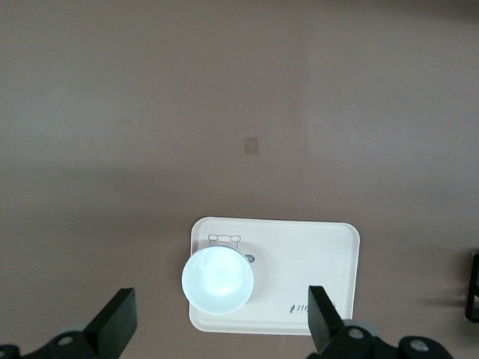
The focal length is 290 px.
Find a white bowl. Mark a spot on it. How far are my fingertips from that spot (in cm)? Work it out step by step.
Where the fingertips would meet: pixel (223, 292), depth ≈ 16.4 cm
White bowl: pixel (217, 280), depth ≈ 52.1 cm
Ahead = object depth - fingertip depth = 52.1 - 16.4 = 35.7 cm
Right of the fingertips ≈ -3.4 cm
Down from the fingertips ≈ 11.4 cm
Total distance = sqrt(ahead^2 + right^2 + down^2) = sqrt(35.7^2 + (-3.4)^2 + 11.4^2) = 37.6 cm
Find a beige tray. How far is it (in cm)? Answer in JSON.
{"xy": [314, 255], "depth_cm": 53.4}
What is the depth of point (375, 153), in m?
0.517
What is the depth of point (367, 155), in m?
0.517
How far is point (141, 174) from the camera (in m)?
0.515
